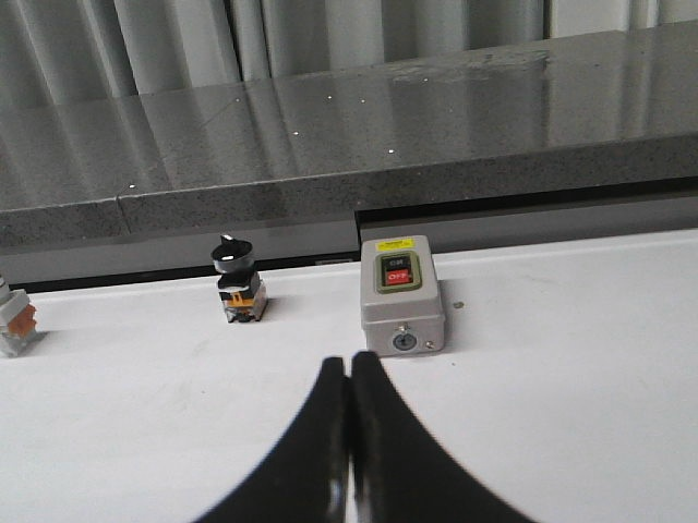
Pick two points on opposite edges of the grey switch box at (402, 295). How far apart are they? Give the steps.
Real size ≈ 5.4 cm
Edges: (362, 300), (439, 292)
Apparent size = √((439 - 362)² + (300 - 292)²) = 77 px
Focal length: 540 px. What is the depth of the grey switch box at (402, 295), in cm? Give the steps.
Depth = focal length × real size / apparent size = 540 × 5.4 / 77 = 37.9 cm
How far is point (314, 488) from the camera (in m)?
0.067
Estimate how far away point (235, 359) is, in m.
0.422
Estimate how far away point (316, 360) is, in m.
0.406
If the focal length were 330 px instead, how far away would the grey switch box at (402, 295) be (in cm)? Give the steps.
Depth = focal length × real size / apparent size = 330 × 5.4 / 77 = 23.1 cm
